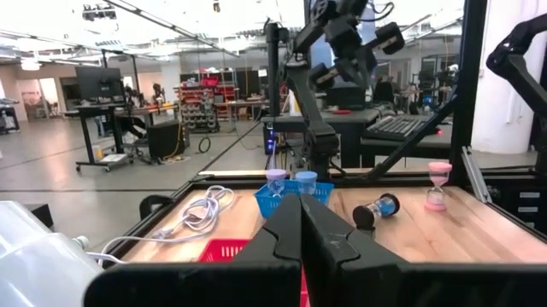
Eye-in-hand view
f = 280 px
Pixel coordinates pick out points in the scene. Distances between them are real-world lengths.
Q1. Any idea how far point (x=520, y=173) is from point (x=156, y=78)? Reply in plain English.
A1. Roughly 214.8 inches.

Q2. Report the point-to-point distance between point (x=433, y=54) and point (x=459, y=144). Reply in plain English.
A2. Looks like 188.4 inches.

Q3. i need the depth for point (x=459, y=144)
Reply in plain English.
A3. It's about 27.6 inches away.

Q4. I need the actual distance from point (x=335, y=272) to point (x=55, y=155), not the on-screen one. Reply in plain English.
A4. Roughly 241.2 inches.

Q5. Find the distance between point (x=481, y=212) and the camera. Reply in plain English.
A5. That's 22.7 inches.

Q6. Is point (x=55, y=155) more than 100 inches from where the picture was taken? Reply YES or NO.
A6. YES

